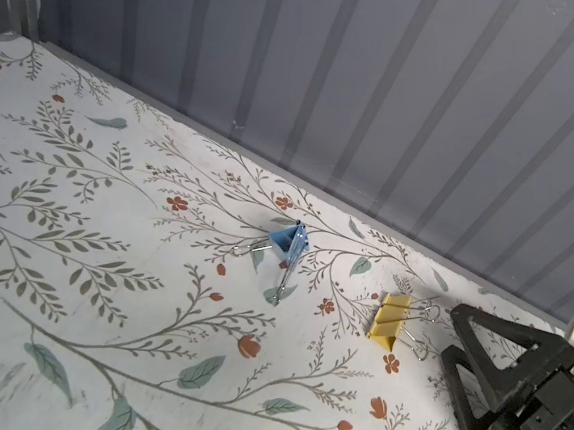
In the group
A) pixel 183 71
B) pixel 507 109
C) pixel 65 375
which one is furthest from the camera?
pixel 183 71

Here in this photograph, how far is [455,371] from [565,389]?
0.339 ft

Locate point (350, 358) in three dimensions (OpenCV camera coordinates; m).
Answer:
(0.050, 0.106, 0.292)

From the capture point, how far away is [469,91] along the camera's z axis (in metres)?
0.34

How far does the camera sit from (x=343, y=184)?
441 mm

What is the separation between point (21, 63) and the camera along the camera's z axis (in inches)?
15.17

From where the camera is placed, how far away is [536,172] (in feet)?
1.16

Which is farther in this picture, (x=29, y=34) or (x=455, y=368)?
(x=29, y=34)

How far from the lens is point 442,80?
1.124 feet

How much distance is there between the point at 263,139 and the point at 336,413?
28.1cm

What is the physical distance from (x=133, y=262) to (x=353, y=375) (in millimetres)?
173

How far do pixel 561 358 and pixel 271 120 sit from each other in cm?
33.8

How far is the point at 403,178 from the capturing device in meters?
0.41

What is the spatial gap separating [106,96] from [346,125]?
0.696 ft

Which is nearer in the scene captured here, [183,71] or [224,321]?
[224,321]

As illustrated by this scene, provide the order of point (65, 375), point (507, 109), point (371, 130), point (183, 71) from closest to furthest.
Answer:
1. point (65, 375)
2. point (507, 109)
3. point (371, 130)
4. point (183, 71)

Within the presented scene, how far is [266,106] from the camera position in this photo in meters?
0.42

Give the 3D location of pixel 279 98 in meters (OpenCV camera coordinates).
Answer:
(-0.002, -0.108, 0.409)

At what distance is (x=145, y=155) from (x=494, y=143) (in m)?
0.32

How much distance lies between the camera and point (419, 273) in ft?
1.25

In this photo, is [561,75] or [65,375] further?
[561,75]

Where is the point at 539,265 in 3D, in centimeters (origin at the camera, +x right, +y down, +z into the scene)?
(31.2, 5.6, 41.5)

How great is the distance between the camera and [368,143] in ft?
1.32
